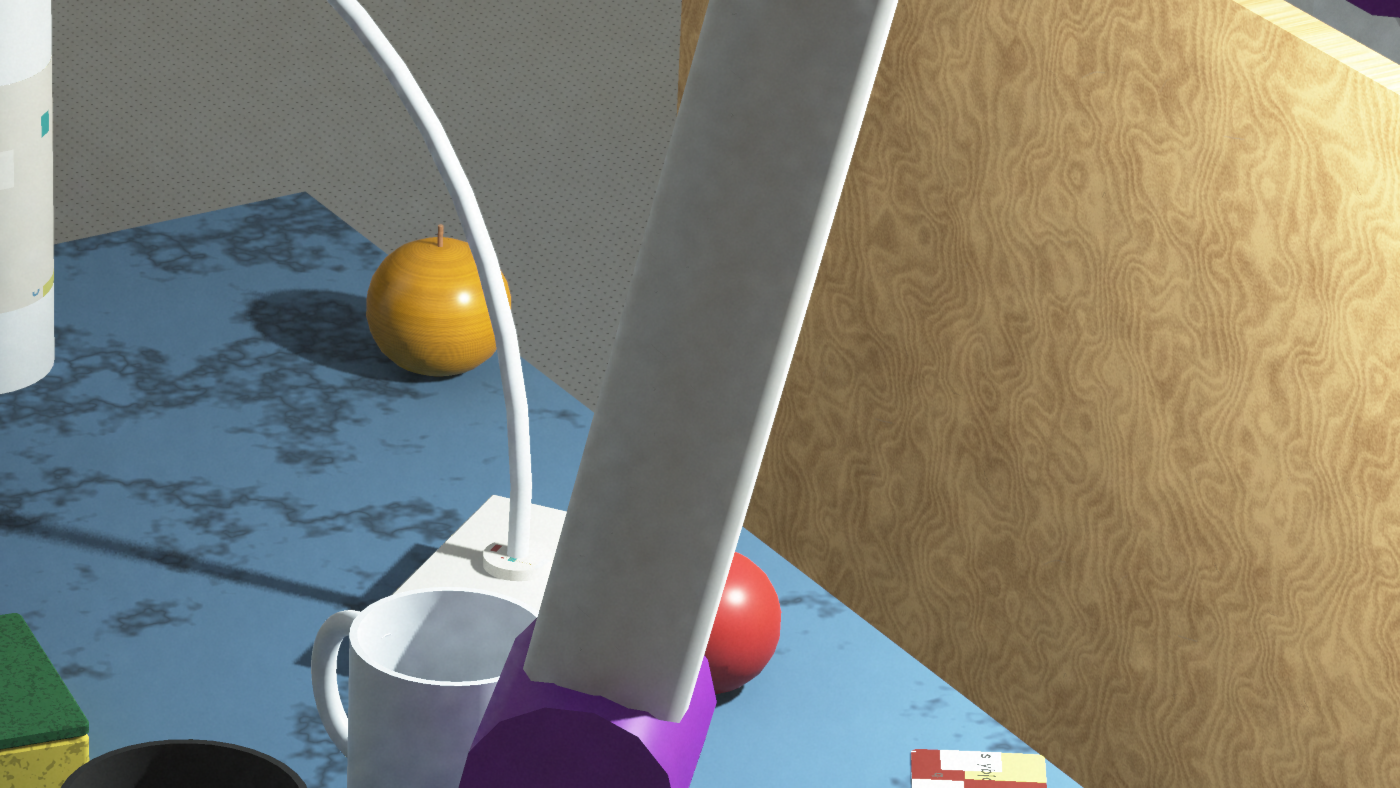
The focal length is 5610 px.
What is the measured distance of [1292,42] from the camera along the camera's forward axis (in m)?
2.397

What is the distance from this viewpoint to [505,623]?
2173mm

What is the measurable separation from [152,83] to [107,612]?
2662 mm

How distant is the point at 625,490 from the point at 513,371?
39.1 cm

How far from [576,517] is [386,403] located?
0.604 metres

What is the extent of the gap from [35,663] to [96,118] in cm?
269.0

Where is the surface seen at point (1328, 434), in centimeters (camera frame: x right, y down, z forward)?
(27.2, 1.8, 243.3)

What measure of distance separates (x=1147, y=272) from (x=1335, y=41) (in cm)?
17.9

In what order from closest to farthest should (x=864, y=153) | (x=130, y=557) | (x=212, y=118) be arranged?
(x=130, y=557)
(x=864, y=153)
(x=212, y=118)

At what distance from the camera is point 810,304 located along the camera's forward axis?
2780 mm

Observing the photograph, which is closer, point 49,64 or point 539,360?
point 49,64

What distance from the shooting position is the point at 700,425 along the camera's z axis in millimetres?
1897

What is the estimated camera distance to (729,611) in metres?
2.269

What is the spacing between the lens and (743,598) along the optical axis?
2.273 metres

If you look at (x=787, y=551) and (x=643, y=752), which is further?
(x=787, y=551)

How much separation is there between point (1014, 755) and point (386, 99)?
2754mm

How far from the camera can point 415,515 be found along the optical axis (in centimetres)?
243.2

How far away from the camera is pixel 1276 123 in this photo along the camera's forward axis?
241.9 centimetres

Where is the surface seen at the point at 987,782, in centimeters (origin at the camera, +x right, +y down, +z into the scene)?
(11.5, 15.5, 224.5)

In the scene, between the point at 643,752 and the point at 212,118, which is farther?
the point at 212,118

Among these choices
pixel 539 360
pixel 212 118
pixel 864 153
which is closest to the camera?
pixel 864 153

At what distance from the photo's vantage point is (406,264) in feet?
8.297

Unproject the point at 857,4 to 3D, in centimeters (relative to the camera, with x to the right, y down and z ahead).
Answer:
(5.1, -12.7, 182.7)
